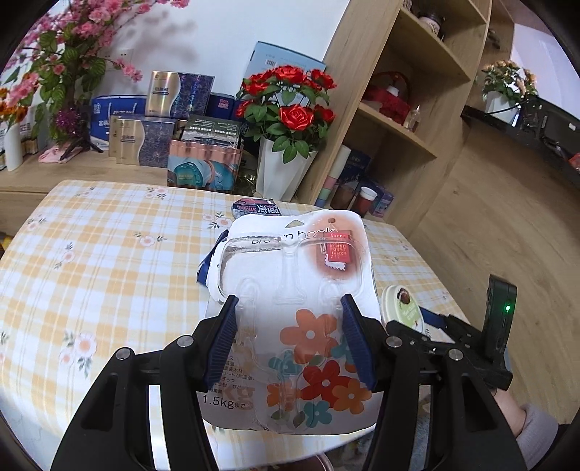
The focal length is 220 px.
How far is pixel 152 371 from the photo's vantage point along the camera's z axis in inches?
2.36

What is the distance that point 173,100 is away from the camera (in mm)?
539

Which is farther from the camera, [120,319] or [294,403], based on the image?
[120,319]

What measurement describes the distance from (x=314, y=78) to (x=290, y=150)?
0.23 meters

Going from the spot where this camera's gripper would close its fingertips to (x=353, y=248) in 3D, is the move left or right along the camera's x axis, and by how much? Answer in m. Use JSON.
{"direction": "right", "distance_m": 0.042}

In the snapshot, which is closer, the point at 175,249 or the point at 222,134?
the point at 175,249

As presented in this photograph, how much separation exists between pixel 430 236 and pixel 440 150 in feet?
1.18

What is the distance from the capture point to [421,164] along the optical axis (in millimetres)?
732

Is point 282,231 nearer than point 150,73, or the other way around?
point 282,231

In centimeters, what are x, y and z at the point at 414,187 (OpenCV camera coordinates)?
(50.3, -21.3, 77.6)

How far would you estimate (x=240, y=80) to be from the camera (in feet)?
2.22

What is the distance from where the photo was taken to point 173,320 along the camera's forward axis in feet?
0.87

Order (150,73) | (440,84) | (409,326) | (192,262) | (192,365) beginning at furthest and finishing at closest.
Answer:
(440,84)
(150,73)
(192,262)
(409,326)
(192,365)

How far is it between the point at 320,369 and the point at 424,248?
0.91 meters

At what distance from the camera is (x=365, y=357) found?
0.244ft

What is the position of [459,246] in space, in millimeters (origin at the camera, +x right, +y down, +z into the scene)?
(651, 23, 670)

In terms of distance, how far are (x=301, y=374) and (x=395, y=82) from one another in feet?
3.35

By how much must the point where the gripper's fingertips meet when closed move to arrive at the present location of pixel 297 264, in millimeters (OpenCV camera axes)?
(6, -20, 8)

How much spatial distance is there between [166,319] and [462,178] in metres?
1.01

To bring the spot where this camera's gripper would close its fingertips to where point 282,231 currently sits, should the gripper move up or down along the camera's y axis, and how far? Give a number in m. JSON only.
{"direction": "up", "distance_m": 0.041}

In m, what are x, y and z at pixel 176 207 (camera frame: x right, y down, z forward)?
(-0.257, -0.078, 0.463)

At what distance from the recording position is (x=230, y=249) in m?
0.15

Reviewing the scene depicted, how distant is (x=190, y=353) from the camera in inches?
2.73

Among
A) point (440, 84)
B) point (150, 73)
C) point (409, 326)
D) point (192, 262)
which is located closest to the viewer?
point (409, 326)

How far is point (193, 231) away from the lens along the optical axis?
1.382ft

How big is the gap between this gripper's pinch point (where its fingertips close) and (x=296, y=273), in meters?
0.02

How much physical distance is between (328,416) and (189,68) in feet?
3.22
